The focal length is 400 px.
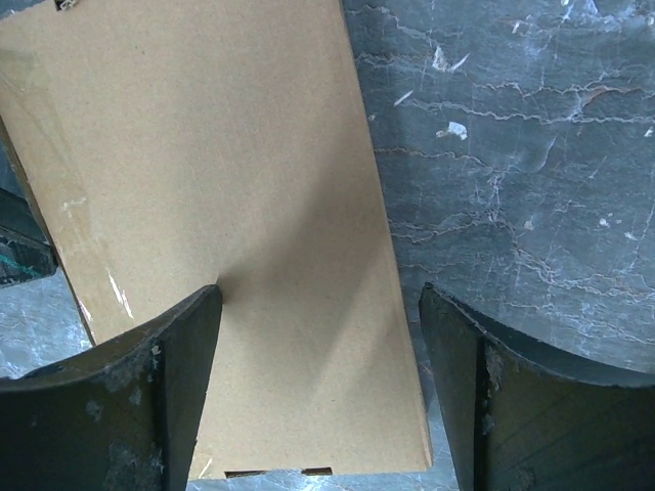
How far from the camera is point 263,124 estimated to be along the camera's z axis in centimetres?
13.0

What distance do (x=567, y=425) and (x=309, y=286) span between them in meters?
0.095

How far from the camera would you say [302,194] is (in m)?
0.134

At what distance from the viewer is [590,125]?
0.139 meters

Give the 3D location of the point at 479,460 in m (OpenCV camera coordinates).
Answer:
(0.037, 0.052, 0.096)

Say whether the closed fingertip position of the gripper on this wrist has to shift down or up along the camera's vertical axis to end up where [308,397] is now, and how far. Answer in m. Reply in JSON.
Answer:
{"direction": "down", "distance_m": 0.041}

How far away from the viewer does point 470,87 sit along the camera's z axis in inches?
5.62

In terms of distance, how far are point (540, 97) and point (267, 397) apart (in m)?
0.152

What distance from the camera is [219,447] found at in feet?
0.566

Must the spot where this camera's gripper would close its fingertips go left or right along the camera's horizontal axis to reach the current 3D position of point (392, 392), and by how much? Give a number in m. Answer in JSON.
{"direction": "right", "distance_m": 0.028}

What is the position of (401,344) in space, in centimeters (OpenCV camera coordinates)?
(2.8, 3.6, 14.6)

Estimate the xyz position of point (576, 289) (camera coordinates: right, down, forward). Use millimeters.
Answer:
(99, 17, 156)

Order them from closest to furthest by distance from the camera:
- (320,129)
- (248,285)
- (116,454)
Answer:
(116,454) < (320,129) < (248,285)

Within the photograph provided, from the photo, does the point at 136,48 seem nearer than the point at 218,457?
Yes

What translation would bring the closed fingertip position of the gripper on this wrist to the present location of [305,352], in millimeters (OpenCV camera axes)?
(-5, 22, 3)

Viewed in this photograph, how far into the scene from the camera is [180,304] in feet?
0.407

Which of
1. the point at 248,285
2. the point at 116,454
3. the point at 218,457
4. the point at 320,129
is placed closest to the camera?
the point at 116,454

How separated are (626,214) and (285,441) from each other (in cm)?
15.9

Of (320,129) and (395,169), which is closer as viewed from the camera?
(320,129)

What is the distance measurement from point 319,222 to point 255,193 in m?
0.024

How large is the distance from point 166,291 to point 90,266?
32 millimetres

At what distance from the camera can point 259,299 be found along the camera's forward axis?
149mm

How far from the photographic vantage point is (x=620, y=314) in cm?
15.5

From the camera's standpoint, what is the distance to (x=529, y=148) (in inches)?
5.70

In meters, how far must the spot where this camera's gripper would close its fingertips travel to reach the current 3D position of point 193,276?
0.048
